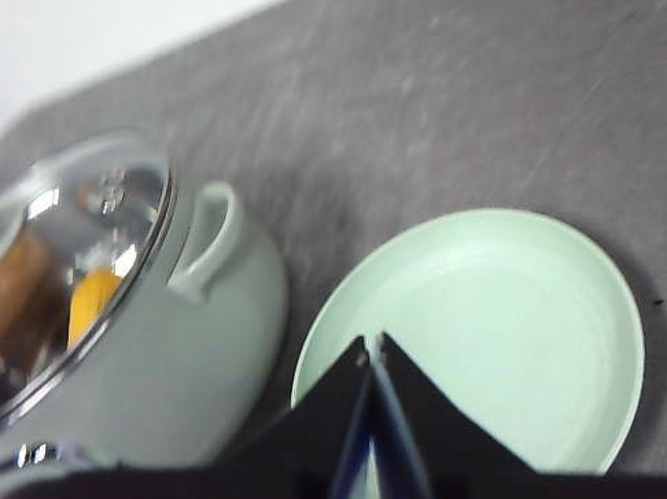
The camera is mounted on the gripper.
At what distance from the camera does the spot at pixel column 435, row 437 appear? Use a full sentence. Seen from the camera, the spot at pixel column 435, row 437 lies at a depth of 9 centimeters.
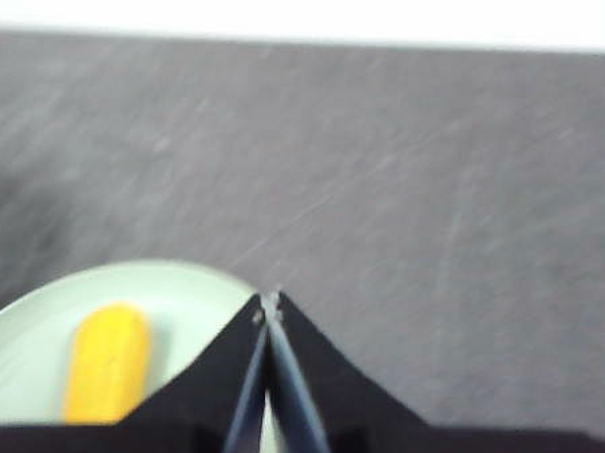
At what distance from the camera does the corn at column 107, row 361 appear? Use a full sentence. Seen from the camera, the corn at column 107, row 361 lies at a depth of 31 centimeters.
